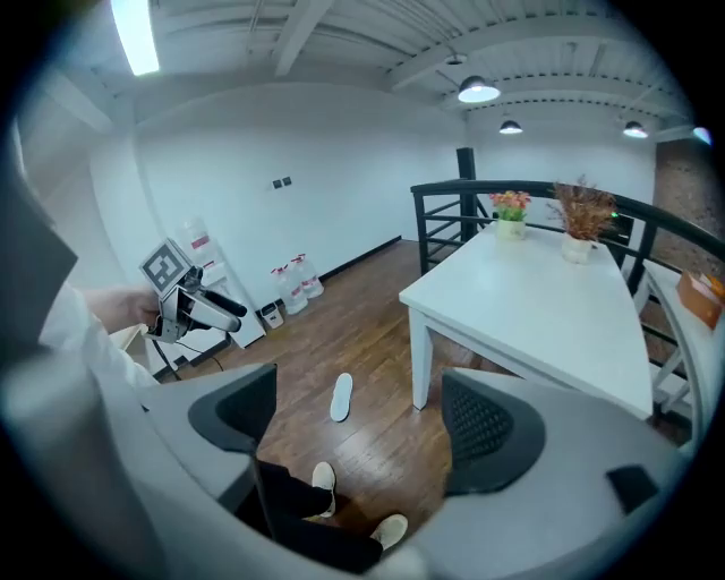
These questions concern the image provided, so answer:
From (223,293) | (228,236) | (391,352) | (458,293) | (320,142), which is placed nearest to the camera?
(458,293)

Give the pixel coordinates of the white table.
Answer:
(544, 306)

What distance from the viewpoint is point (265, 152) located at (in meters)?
1.537

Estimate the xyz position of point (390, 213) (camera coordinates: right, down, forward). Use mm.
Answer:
(527, -1284, 2864)

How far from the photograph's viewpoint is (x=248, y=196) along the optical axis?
1.613 metres

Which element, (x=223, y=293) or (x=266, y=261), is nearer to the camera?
(x=223, y=293)

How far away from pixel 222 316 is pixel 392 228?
3092 mm

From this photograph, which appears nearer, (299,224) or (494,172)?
(299,224)

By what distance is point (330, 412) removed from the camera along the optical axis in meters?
0.910

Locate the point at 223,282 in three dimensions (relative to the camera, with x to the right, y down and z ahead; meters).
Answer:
(-1.273, -0.030, 1.340)

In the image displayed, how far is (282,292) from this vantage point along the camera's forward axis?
6.135 feet

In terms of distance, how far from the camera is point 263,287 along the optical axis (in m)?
1.993

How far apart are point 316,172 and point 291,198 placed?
494 mm

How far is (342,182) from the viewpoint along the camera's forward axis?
86.75 inches

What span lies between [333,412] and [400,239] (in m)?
2.974

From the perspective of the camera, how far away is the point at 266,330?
1791mm

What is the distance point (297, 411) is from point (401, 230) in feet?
10.315

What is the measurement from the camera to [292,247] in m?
2.098
